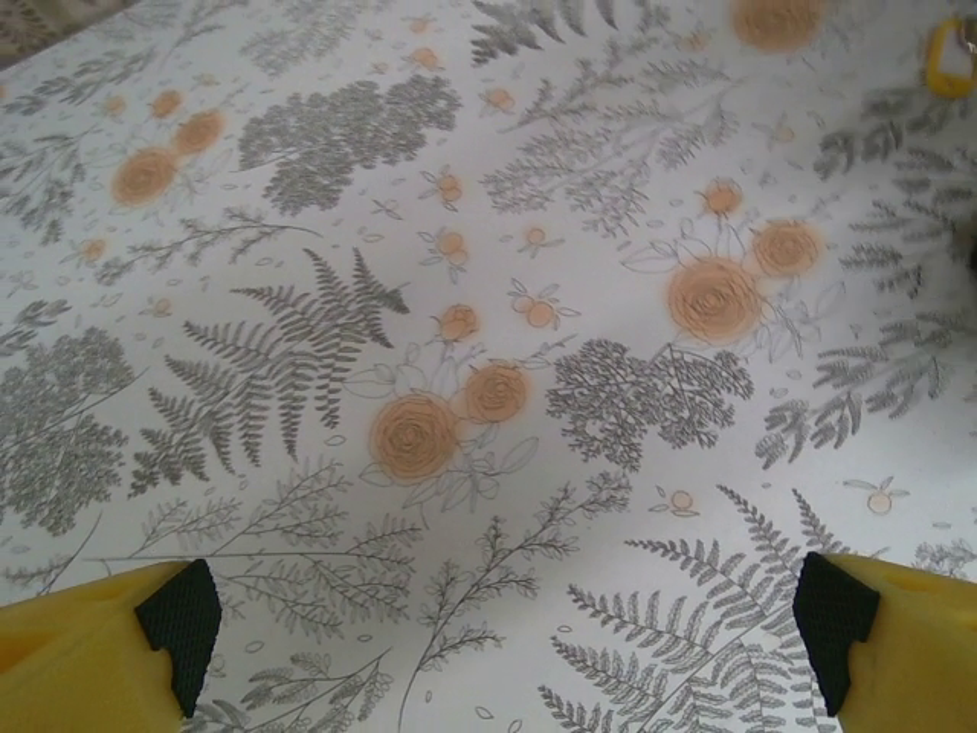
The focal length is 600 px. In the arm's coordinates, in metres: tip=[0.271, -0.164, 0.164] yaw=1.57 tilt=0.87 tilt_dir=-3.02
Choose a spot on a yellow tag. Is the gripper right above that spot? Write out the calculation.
Yellow tag: pixel (951, 80)
Where the gripper would land: (560, 607)
Error right in the picture ≈ 0.203 m
Error up in the picture ≈ 0.235 m
Picture right, in the arm's axes = (cos(yaw), sin(yaw)) = (cos(1.57), sin(1.57)) = (0.001, 1.000)
Picture up, in the arm's axes = (-sin(yaw), cos(yaw)) = (-1.000, 0.001)
Move = error right × picture right + error up × picture up = 0.203 × (0.001, 1.000) + 0.235 × (-1.000, 0.001) = (-0.235, 0.203) m
Target = tip + move = (0.271, -0.164) + (-0.235, 0.203) = (0.036, 0.039) m
Distance to move = √((-0.235)² + 0.203²) = 0.311 m
Lined up (within 0.02 m)? 0.311 ≥ 0.02, so no
